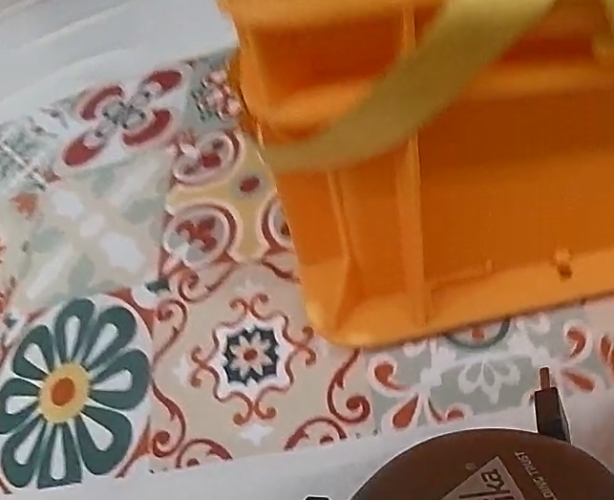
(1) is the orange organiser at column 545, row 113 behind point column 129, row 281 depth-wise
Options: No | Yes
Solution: No
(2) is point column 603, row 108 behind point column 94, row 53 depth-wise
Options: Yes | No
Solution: No
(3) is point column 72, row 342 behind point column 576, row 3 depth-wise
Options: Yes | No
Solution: Yes
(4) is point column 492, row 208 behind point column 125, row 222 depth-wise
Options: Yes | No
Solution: No
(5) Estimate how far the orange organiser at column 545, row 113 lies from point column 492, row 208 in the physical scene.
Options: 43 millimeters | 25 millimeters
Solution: 43 millimeters
